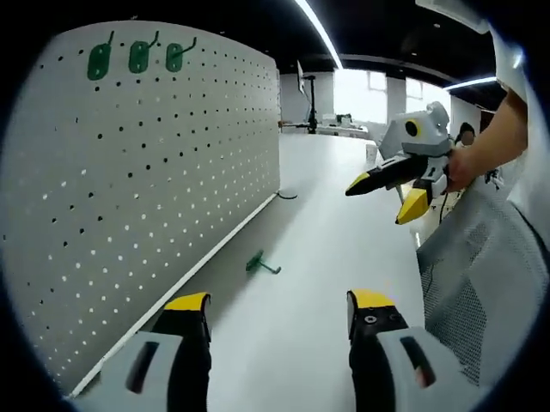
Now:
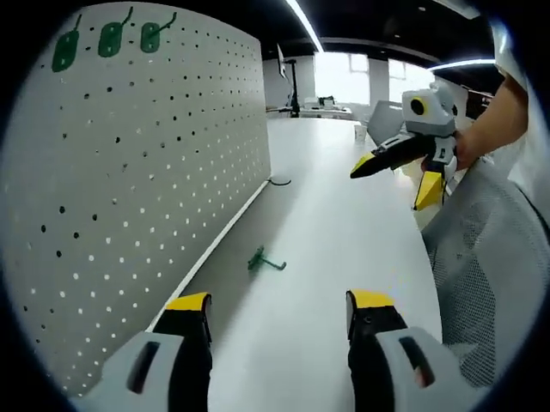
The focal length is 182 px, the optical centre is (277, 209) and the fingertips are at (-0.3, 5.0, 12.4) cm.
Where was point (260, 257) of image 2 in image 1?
[259, 261]
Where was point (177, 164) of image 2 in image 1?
[192, 171]
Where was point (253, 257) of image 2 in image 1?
[252, 260]
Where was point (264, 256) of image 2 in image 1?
[262, 260]
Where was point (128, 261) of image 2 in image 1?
[127, 259]
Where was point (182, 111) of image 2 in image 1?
[200, 125]
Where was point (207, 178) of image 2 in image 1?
[218, 186]
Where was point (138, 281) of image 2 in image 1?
[134, 278]
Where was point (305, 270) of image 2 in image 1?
[302, 275]
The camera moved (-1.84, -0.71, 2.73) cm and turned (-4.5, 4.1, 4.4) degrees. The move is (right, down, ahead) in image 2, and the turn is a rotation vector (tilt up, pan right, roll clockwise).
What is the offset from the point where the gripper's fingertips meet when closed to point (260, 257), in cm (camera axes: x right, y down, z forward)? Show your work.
Match in image 1: (259, 261)
Lens distortion: small
Without the rotation = (259, 261) rotated by (4.5, -4.1, -4.4) degrees = (250, 248)
Shift in x = 250 - 260 = -10 px
Pixels from centre = 250 - 277 = -27 px
Depth = (focal length × move right - pixels from centre × move ahead) / shift = (182 × (-1.84) - (-27) × 2.73) / (-10) = (-334.88 - (-73.71)) / (-10) = -261.17 / (-10) = 26.1 cm
Right of the camera ≈ -2.4 cm
Down from the camera ≈ 7.1 cm
Offset = (right, down, depth) - fingertips = (-2.4, 7.1, 26.1) - (-0.3, 5.0, 12.4) = (-2.1, 2.1, 13.7) cm
Would closing now pinch that exact spot? no
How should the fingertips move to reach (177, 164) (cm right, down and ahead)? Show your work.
Match in image 1: (192, 171)
Lens distortion: too large to triangulate
Depth ≈ 18.9 cm
Right of the camera ≈ -11.9 cm
Down from the camera ≈ -5.4 cm
Offset = (right, down, depth) - fingertips = (-11.9, -5.4, 18.9) - (-0.3, 5.0, 12.4) = (-11.6, -10.4, 6.5) cm
Would closing now pinch that exact spot? no
